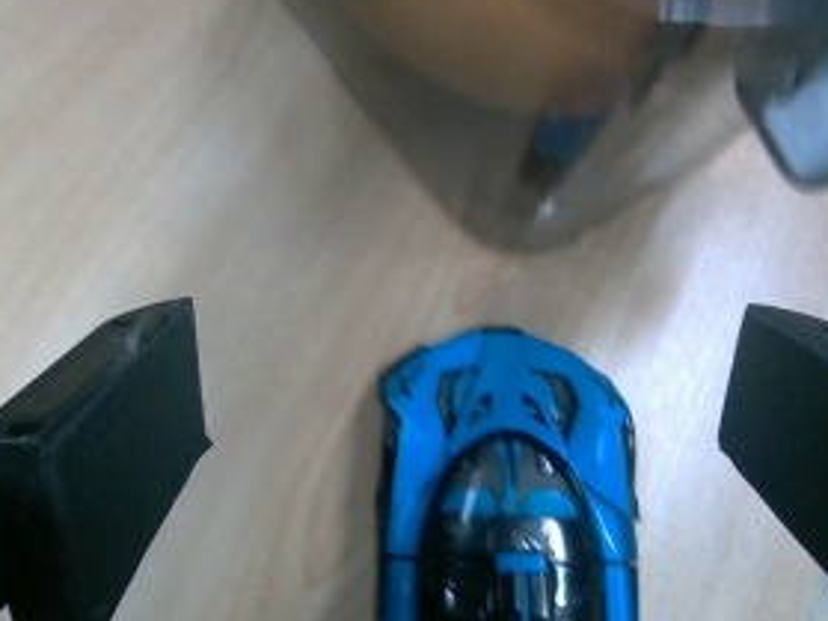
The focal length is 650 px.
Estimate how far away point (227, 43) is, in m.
0.228
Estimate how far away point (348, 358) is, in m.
0.196
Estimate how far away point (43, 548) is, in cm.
6.4
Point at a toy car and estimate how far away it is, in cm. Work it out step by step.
Location: (506, 494)
Endpoints: (378, 499), (633, 499)
Apparent size = 633 − 378 = 255 px
Physical size ≈ 6.5 cm
Distance = focal length × physical size ÷ apparent size = 650 × 6.5 ÷ 255 = 16.6 cm
